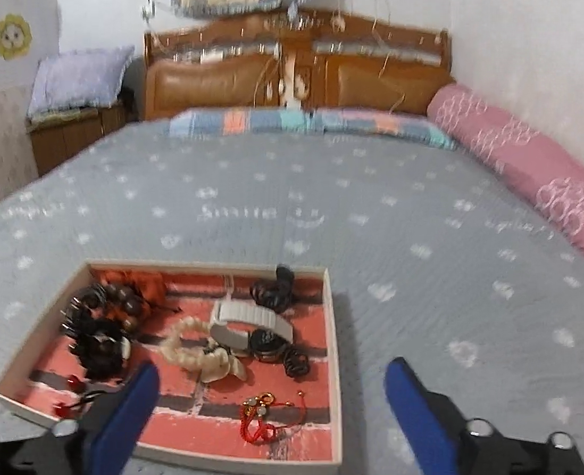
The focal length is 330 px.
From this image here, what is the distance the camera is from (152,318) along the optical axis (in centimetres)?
34.8

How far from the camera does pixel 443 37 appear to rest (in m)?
1.543

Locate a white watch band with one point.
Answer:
[243,320]

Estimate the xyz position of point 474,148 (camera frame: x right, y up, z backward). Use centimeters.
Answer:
(73.0, 37.0, -113.5)

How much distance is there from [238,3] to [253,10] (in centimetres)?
9.3

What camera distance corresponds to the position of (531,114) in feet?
3.213

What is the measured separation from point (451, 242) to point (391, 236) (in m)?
0.114

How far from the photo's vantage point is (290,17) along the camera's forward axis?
1.462m

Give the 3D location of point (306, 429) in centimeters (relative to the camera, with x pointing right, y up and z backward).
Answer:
(1.4, -15.8, -23.9)

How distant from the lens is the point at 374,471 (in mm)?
206

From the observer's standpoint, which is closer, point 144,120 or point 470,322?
point 470,322

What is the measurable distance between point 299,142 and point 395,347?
96.0cm

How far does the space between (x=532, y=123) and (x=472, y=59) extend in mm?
624

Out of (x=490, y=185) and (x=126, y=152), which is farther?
(x=126, y=152)

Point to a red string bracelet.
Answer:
[258, 420]

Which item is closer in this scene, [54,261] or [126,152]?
[54,261]

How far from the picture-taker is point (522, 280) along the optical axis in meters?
0.435

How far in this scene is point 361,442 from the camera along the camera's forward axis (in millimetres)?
230

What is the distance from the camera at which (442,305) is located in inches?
15.19
